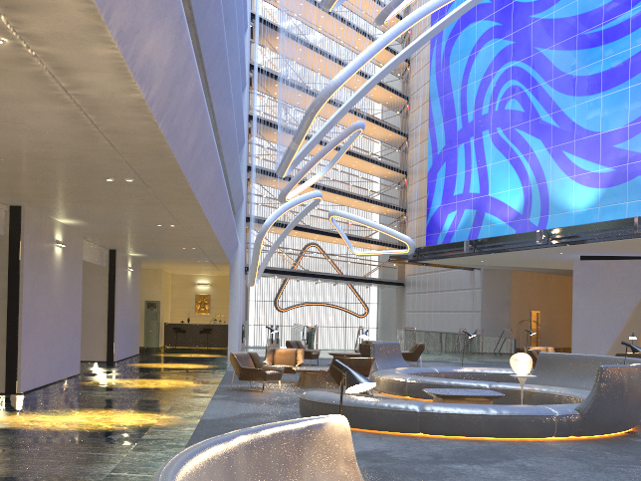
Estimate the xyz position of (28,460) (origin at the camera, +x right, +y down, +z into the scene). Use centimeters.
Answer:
(-300, 225, 881)

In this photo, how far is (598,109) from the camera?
31468mm

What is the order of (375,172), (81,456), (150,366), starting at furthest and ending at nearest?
(375,172)
(150,366)
(81,456)

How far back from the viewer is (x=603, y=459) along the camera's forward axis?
991 cm

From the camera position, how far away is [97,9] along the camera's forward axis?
566 cm

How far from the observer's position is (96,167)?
11.8 m

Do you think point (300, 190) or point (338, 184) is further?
point (338, 184)

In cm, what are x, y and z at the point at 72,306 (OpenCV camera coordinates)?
(-574, 151, 2013)

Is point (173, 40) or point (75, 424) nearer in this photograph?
point (173, 40)

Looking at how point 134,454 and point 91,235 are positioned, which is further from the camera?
point 91,235

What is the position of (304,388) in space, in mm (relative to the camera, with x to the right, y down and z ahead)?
(-345, 3123, 18406)

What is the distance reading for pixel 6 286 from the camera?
15.9m

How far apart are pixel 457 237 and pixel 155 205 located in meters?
25.8

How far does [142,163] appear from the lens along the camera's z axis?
37.4ft

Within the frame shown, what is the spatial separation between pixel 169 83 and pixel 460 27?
112ft

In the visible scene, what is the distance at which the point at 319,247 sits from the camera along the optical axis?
196ft

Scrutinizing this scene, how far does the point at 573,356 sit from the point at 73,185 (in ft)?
29.2

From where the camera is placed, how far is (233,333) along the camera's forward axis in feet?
105

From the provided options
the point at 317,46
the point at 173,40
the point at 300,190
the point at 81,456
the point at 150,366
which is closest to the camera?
the point at 173,40

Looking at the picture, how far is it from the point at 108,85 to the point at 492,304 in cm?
4153

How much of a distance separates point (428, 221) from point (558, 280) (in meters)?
13.2

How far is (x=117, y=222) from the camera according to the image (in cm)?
1886

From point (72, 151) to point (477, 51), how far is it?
31194 mm
